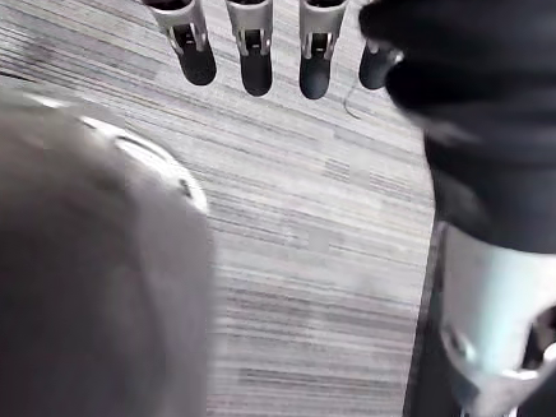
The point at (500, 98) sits 6 centimeters from the camera.
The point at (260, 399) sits 62 centimeters from the camera.
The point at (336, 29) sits 14 centimeters from the camera.
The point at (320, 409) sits 65 centimeters from the camera.
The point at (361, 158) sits 69 centimeters from the camera.
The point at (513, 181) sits 6 centimeters from the camera.
